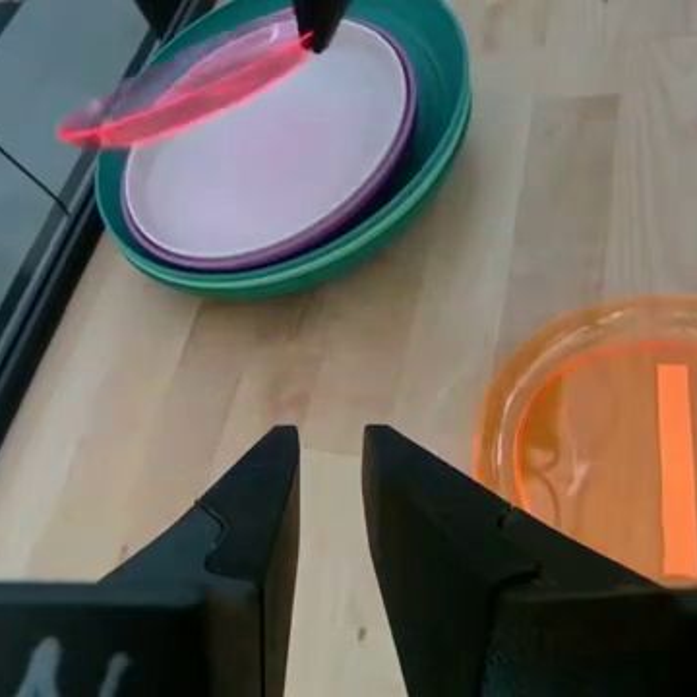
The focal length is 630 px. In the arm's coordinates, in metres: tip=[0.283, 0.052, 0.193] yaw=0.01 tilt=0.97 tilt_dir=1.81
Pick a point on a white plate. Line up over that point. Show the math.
White plate: at (268, 157)
Spot straight below the gripper: (448, 641)
Error right in the image ~ -0.064 m
Error up in the image ~ 0.280 m
Image right, in the arm's axes = (cos(yaw), sin(yaw)) = (cos(0.01), sin(0.01)) = (1.000, 0.010)
Image up, in the arm's axes = (-sin(yaw), cos(yaw)) = (-0.010, 1.000)
Move = error right * image right + error up * image up = -0.064 * (1.000, 0.010) + 0.280 * (-0.010, 1.000) = (-0.067, 0.279) m
New position = tip + move = (0.283, 0.052) + (-0.067, 0.279) = (0.216, 0.331) m
Distance to move = sqrt((-0.067)**2 + 0.279**2) = 0.287 m
Already lined up (within 0.02 m)? 0.287 >= 0.02, so no
